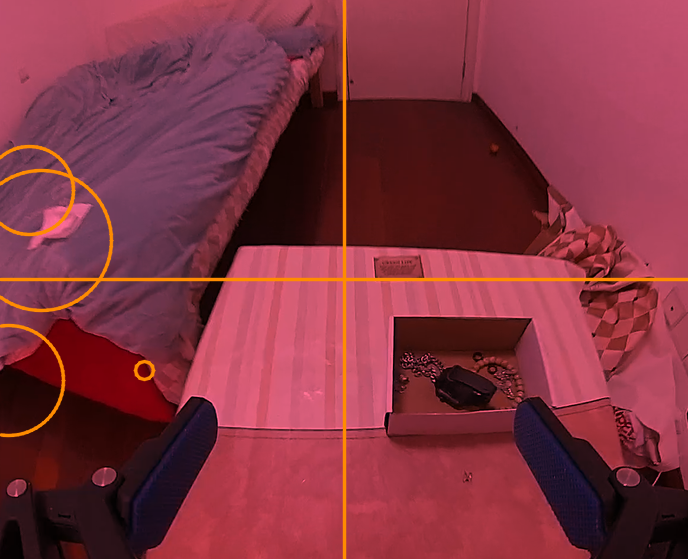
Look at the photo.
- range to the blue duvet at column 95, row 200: 479 millimeters
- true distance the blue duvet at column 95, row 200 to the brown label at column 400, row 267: 511 millimeters
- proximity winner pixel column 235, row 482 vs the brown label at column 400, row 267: pixel column 235, row 482
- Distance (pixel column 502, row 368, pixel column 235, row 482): 358 millimeters
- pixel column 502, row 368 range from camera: 428 millimeters
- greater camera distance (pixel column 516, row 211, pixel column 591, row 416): pixel column 516, row 211
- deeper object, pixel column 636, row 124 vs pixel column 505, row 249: pixel column 505, row 249
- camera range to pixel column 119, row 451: 786 millimeters
